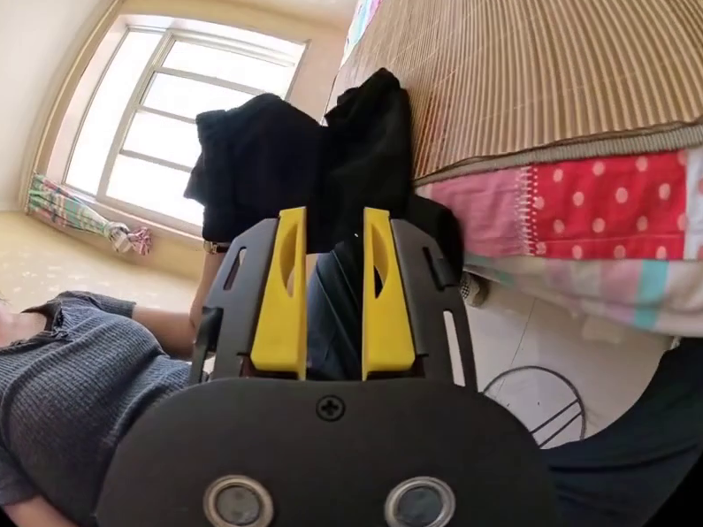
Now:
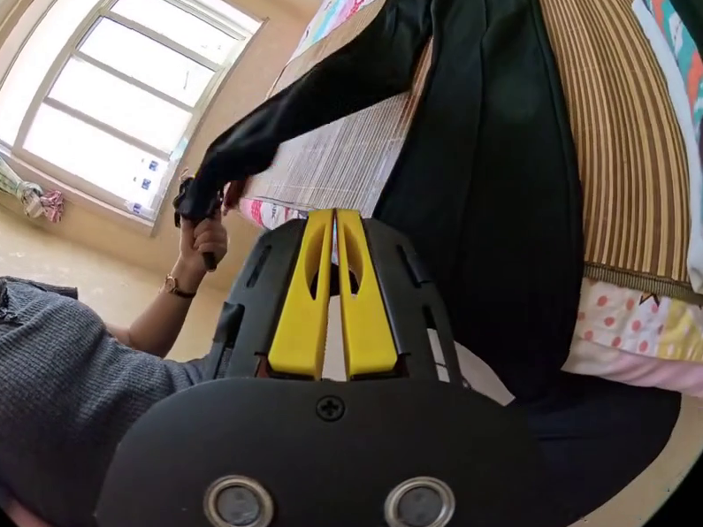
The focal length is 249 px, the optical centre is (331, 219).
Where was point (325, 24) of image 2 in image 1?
[361, 26]
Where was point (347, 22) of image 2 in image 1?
[375, 15]
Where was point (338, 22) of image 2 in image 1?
[369, 19]
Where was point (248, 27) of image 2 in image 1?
[294, 53]
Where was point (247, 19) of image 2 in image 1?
[290, 45]
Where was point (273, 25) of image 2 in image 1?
[316, 44]
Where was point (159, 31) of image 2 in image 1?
[213, 75]
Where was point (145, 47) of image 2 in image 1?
[203, 91]
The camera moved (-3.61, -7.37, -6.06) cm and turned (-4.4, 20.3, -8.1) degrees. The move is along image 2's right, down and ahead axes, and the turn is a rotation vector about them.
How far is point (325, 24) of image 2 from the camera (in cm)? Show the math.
In image 1: (361, 26)
Lens distortion: too large to triangulate
Depth ≈ 104.5 cm
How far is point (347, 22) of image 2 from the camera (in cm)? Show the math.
In image 1: (375, 15)
Lens distortion: too large to triangulate
Depth ≈ 79.6 cm
